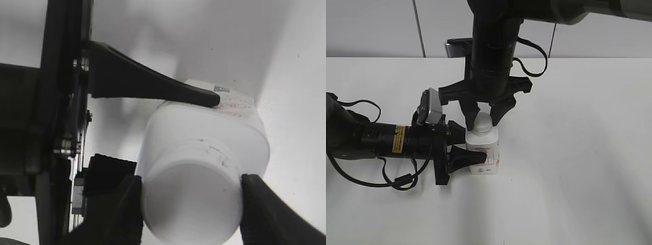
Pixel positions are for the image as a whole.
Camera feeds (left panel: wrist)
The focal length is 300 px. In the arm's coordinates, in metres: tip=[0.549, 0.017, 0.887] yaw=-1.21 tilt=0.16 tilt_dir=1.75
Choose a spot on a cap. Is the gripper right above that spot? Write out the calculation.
Cap: pixel (191, 204)
Going straight down, the gripper lands at: (192, 197)
Gap right in the picture ~ 0.002 m
Gap up in the picture ~ 0.008 m (measured parallel to the ground, though from here the point appears below the landing spot)
Picture right, in the arm's axes = (cos(yaw), sin(yaw)) = (cos(-1.21), sin(-1.21)) = (0.353, -0.936)
Picture up, in the arm's axes = (-sin(yaw), cos(yaw)) = (0.936, 0.353)
Move = gap right * picture right + gap up * picture up = 0.002 * (0.353, -0.936) + 0.008 * (0.936, 0.353) = (0.008, 0.001) m
New position = tip + move = (0.549, 0.017) + (0.008, 0.001) = (0.557, 0.018) m
Distance to move = sqrt(0.008**2 + 0.001**2) = 0.008 m
Lined up (within 0.02 m)? 0.008 < 0.02, so yes
